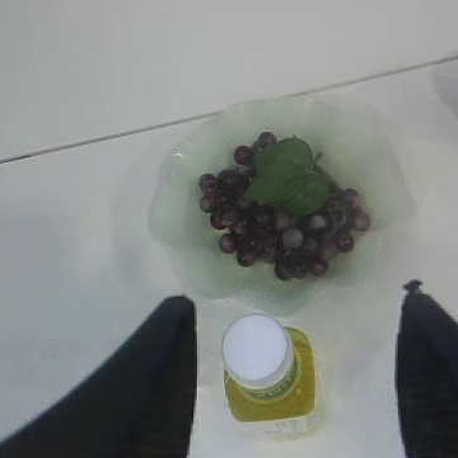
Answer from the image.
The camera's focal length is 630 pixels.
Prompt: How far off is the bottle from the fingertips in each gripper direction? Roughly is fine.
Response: 0 inches left, 6 inches down, 7 inches forward

